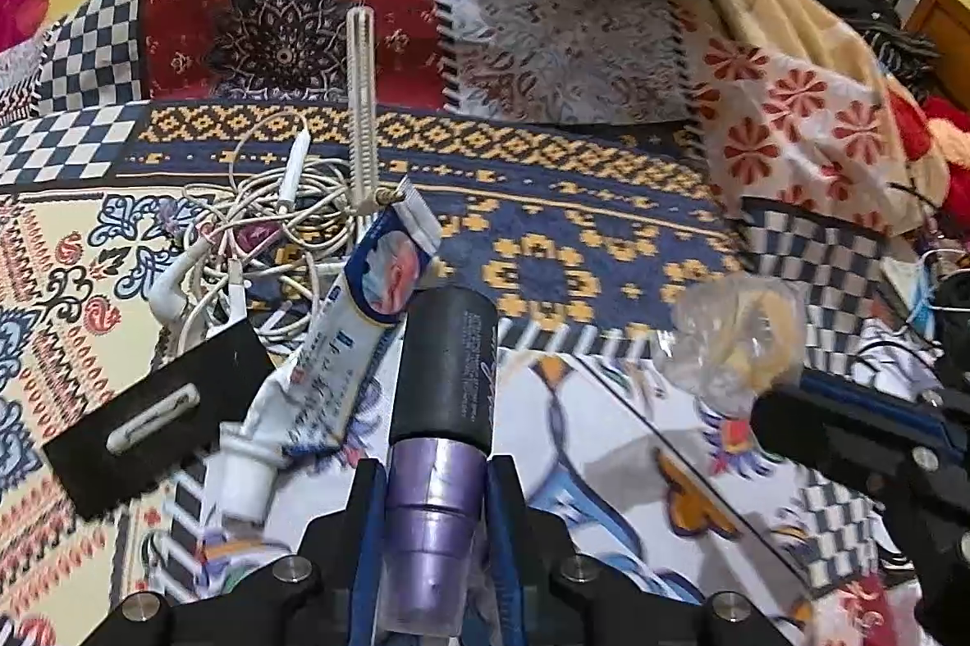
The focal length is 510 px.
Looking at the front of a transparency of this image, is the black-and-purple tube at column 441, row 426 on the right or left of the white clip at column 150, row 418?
right
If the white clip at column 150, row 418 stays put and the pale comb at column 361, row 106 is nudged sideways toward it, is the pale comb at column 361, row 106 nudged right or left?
left
